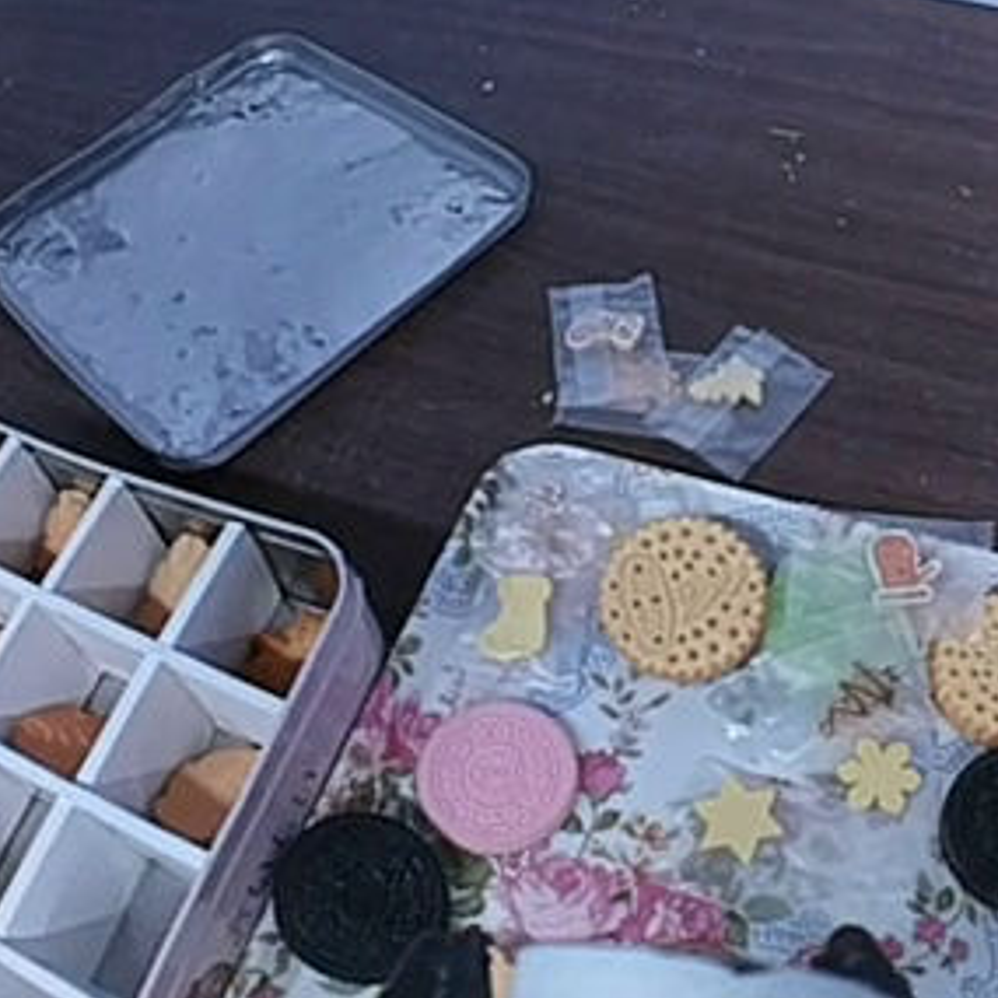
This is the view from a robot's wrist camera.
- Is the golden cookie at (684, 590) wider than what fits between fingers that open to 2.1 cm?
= Yes.
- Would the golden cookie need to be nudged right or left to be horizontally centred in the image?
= left
